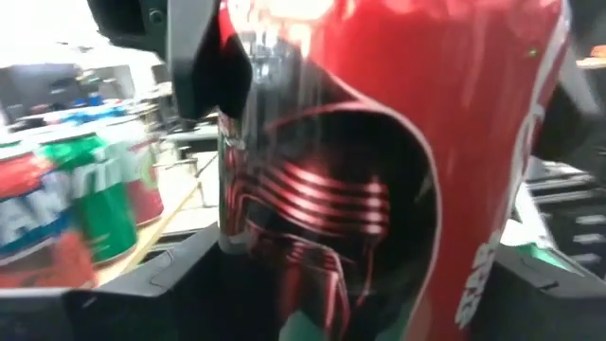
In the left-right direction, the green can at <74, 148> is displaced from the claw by 7.8 in left.
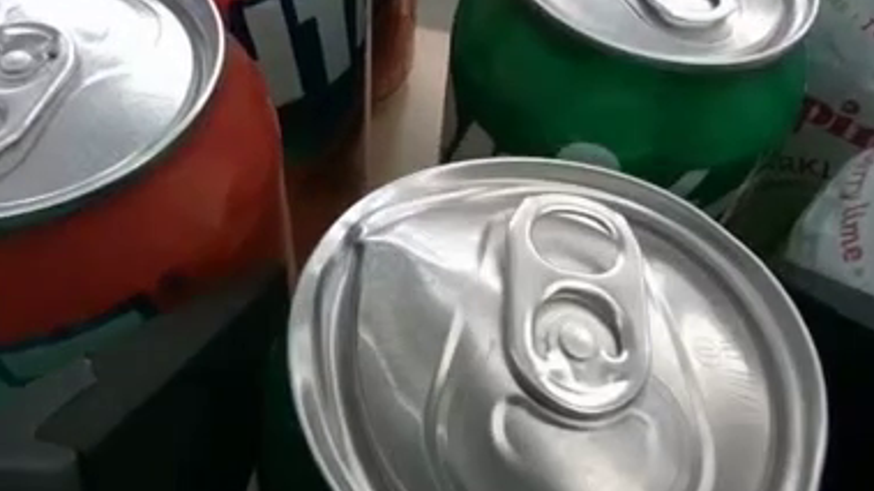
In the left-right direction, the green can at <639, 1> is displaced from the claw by 0.7 in right.
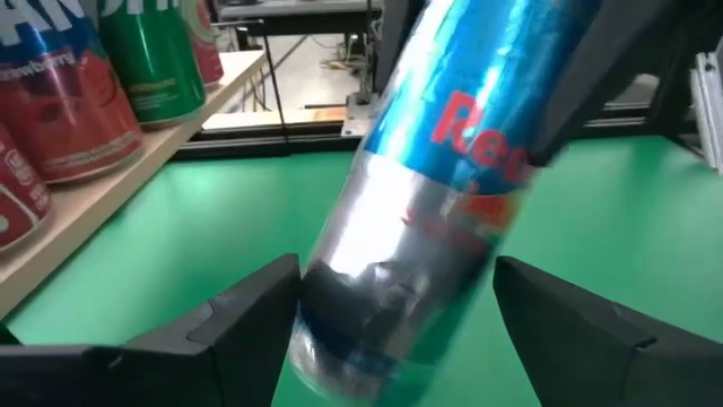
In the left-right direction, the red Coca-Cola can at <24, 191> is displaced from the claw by 6.0 in left.
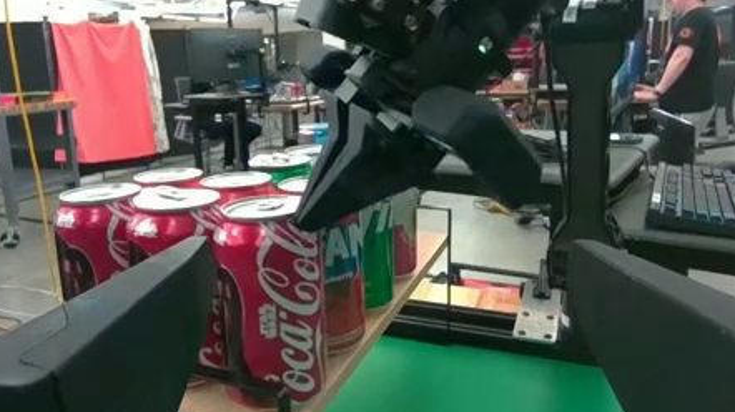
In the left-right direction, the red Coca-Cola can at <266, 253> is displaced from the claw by 2.1 in left.
